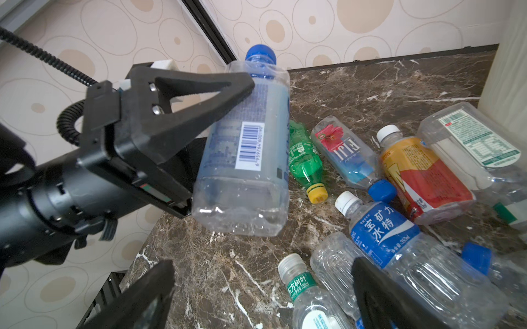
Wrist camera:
Looking at a see-through print of this image from the printed side, is the green bottle near (306, 169) to the left or right of the white cap near (390, 128)? Left.
In the picture, is moving to the white cap near (390, 128) from the centre a move away from or towards the right edge? Towards.
